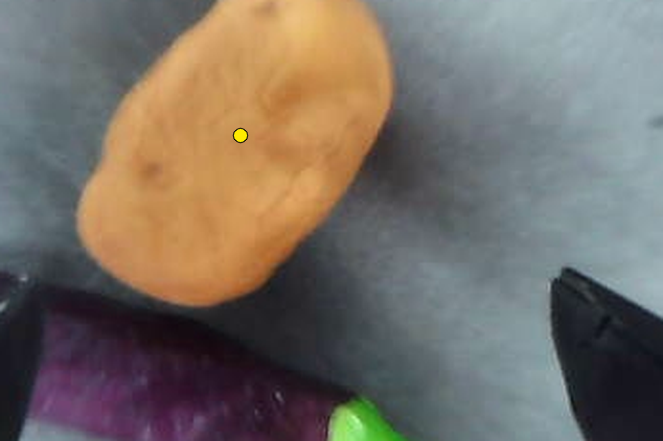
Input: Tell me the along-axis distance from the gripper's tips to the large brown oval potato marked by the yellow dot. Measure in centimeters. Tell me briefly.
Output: About 8.5 centimeters, forward only.
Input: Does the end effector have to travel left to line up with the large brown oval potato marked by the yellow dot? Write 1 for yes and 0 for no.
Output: 1
